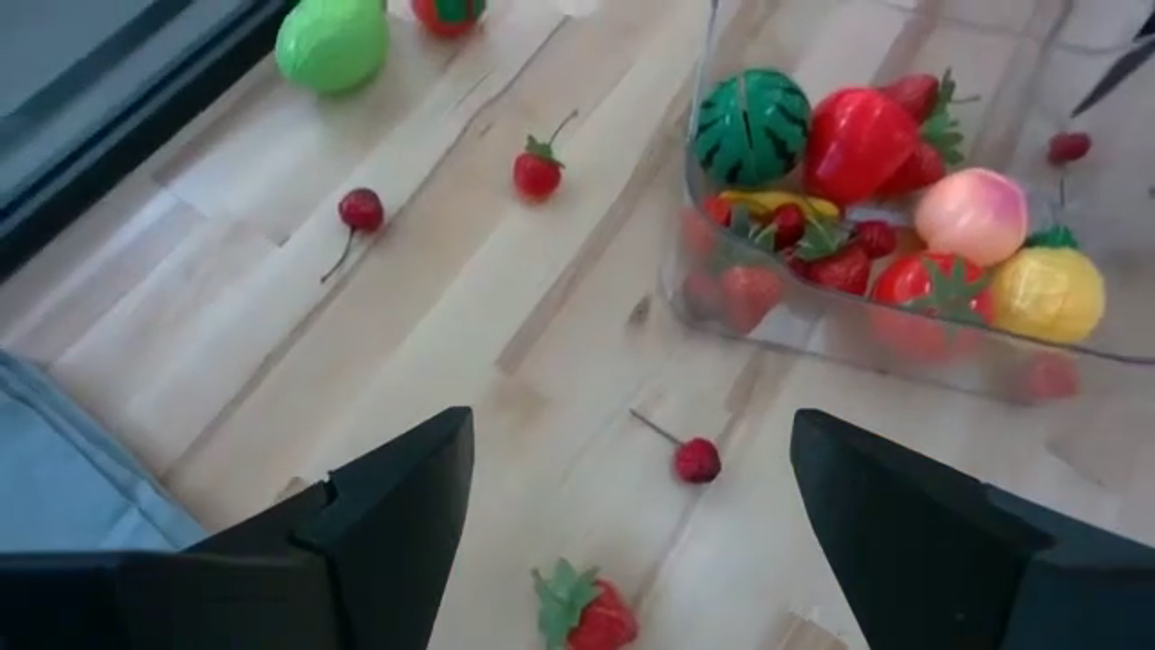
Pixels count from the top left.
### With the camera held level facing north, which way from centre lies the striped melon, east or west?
east

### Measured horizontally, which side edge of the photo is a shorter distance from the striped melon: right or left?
right

